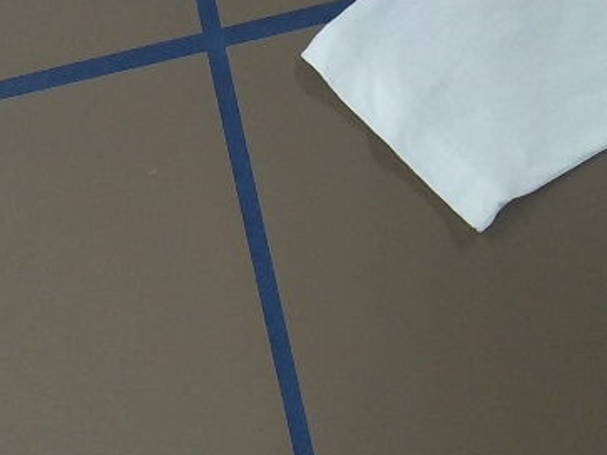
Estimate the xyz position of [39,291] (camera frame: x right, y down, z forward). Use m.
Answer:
(-0.137, 0.033, 0.392)

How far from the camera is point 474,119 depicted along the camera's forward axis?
1.308ft

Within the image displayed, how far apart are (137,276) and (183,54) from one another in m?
0.117

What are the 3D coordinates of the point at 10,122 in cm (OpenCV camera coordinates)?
(-15.2, -5.5, 39.3)

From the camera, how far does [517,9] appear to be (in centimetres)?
40.1

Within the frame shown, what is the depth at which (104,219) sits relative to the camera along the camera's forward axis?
15.50 inches

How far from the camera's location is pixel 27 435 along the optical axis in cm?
39.0

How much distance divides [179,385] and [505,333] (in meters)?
0.165

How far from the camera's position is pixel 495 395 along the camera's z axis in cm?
39.7

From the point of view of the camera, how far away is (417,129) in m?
0.397

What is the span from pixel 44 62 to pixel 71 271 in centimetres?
11.0

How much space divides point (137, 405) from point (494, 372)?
0.591 ft

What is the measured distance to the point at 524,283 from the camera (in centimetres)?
39.8

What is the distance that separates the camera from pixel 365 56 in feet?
1.302

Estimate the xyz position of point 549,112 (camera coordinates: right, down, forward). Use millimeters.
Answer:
(121, -57, 400)

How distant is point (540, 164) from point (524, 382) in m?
0.108

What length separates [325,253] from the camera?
396mm

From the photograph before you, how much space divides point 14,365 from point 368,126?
0.720ft
